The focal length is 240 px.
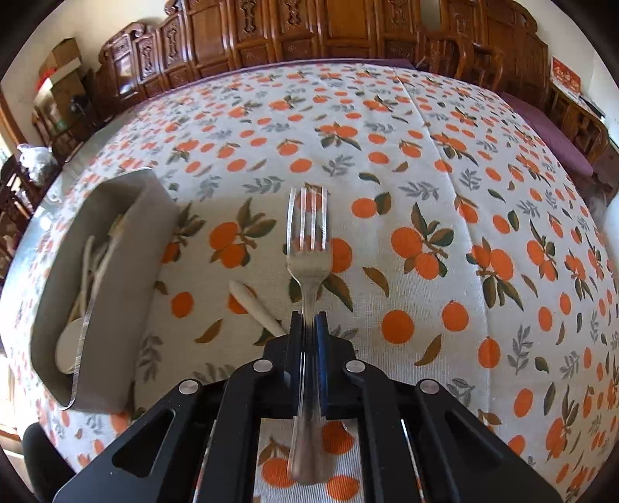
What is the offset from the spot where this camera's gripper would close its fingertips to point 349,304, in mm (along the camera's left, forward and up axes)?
(-25, 16, 9)

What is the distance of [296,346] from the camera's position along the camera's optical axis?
9.0 centimetres

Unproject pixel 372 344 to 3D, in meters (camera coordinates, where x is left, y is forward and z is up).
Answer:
(-0.038, 0.131, -0.049)

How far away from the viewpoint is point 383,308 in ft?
0.46

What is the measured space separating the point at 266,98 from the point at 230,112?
0.06 m

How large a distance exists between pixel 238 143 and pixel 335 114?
130mm

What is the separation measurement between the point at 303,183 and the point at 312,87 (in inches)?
10.30

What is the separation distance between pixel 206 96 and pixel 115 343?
19.96 inches

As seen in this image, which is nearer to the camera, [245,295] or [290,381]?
[290,381]

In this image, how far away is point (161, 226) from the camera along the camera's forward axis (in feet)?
0.57

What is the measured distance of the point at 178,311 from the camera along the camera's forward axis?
0.15 meters

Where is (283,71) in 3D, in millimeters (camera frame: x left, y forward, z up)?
(57, 413, 431)

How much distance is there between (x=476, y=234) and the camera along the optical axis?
0.16 metres

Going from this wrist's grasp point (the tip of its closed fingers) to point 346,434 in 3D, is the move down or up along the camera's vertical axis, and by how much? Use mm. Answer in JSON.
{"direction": "down", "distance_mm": 60}

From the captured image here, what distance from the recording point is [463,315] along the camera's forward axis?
13.1 cm

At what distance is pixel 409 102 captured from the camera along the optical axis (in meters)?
0.28

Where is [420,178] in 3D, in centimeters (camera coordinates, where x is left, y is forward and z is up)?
(-10.4, 19.4, 7.7)

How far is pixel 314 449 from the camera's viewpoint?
100 millimetres

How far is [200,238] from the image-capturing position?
185 millimetres

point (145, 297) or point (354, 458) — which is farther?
point (145, 297)

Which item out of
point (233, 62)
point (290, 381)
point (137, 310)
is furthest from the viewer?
point (233, 62)

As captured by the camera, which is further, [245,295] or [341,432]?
[245,295]

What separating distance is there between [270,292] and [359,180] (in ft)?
0.40

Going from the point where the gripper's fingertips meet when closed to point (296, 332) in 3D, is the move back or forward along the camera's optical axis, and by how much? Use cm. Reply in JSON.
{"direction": "back", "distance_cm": 2.8}

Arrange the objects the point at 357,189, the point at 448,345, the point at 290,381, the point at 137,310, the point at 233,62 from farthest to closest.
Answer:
the point at 233,62, the point at 357,189, the point at 137,310, the point at 448,345, the point at 290,381

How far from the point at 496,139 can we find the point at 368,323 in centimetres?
33.4

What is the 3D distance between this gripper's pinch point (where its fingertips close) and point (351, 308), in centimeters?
3.0
